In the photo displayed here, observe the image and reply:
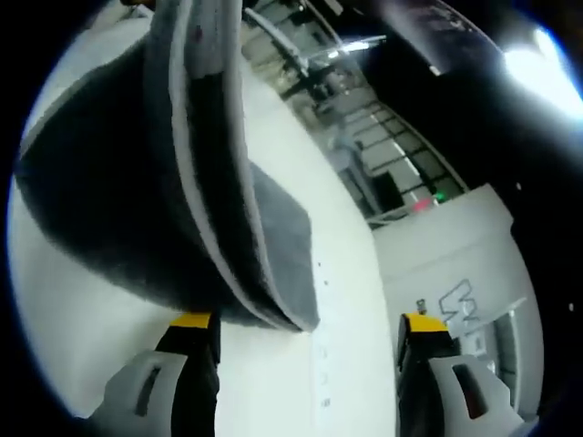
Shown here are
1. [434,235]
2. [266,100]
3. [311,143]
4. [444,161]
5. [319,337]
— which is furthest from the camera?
[444,161]

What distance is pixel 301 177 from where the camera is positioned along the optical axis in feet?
1.33

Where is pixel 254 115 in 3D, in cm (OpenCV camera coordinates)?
(-9.4, -21.7, 32.0)

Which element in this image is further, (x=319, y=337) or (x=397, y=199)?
(x=397, y=199)

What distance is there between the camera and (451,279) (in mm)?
1808

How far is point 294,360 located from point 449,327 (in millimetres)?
2398

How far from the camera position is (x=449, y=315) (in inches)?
63.60

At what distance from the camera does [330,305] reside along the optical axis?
0.30 metres

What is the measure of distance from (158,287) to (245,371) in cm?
10.2

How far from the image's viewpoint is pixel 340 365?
256 mm

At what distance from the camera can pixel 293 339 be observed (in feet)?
0.65

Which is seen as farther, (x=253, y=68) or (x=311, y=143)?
(x=311, y=143)

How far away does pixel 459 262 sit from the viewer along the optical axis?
1805 mm

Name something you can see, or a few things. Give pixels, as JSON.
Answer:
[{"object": "grey towel", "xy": [137, 200]}]

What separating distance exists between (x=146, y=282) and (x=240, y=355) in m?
0.10

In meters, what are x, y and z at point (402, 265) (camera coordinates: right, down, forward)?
(1.277, 0.492, 2.232)

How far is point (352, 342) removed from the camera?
12.67 inches

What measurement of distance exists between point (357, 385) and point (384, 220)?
8.140ft
